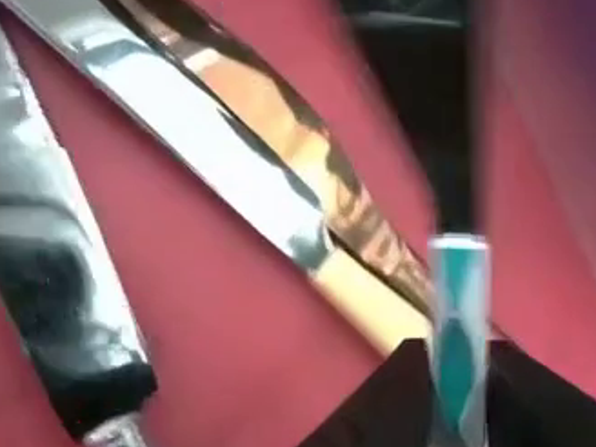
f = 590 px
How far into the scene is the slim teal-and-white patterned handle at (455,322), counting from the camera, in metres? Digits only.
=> 0.089
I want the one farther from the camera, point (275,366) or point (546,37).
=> point (546,37)
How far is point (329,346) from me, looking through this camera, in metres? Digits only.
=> 0.141
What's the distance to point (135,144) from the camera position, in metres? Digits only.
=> 0.127
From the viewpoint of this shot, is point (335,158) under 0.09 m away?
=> no
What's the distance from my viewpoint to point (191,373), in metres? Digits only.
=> 0.129
